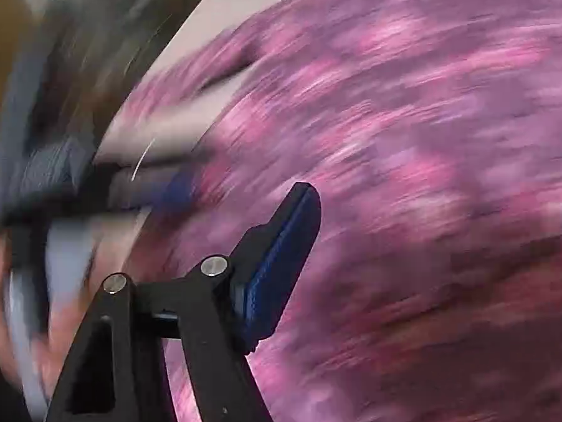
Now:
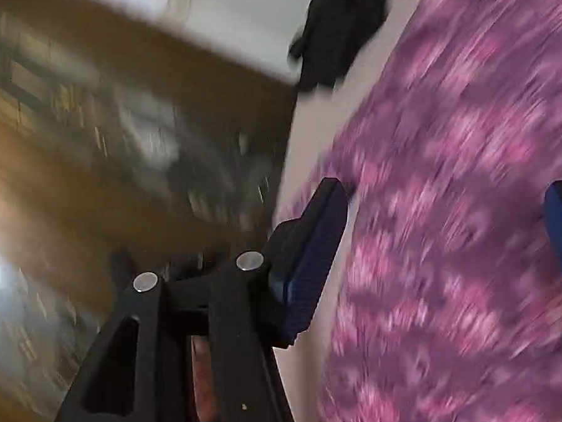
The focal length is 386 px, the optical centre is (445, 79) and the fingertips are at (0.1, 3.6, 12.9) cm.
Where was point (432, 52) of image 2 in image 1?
out of view
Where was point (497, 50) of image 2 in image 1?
out of view
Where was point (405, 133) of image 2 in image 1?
[336, 18]
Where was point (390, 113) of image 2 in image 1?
out of view
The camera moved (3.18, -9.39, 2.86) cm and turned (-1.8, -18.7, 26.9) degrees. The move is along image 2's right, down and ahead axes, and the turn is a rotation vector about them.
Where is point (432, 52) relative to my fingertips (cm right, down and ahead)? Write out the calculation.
Match in image 1: out of view, so can't triangulate
Estimated depth: about 37.5 cm
Right of the camera = (x - centre x) * depth / focal length = (432 - 445) * 37.5 / 386 = -1.3 cm
Down from the camera = (y - centre y) * depth / focal length = (52 - 79) * 37.5 / 386 = -2.6 cm
Offset = (right, down, depth) - fingertips = (-1.3, -2.6, 37.5) - (0.1, 3.6, 12.9) = (-1.4, -6.2, 24.6) cm
Between the fingers? no
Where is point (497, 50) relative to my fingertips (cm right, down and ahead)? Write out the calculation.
Match in image 1: out of view, so can't triangulate
Estimated depth: about 29.8 cm
Right of the camera = (x - centre x) * depth / focal length = (497 - 445) * 29.8 / 386 = 4.0 cm
Down from the camera = (y - centre y) * depth / focal length = (50 - 79) * 29.8 / 386 = -2.2 cm
Offset = (right, down, depth) - fingertips = (4.0, -2.2, 29.8) - (0.1, 3.6, 12.9) = (3.9, -5.8, 16.9) cm
Between the fingers? no
